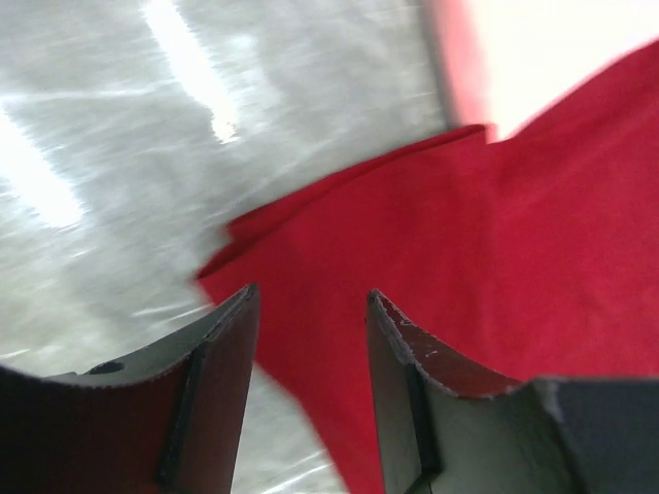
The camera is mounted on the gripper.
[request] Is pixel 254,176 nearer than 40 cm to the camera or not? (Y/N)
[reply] Y
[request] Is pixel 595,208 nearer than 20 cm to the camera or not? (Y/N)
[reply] N
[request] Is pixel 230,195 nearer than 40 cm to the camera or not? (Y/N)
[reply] Y
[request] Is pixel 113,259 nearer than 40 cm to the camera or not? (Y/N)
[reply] Y
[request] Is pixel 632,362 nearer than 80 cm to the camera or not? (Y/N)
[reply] Y
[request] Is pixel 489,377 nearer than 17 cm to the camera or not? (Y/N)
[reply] Y
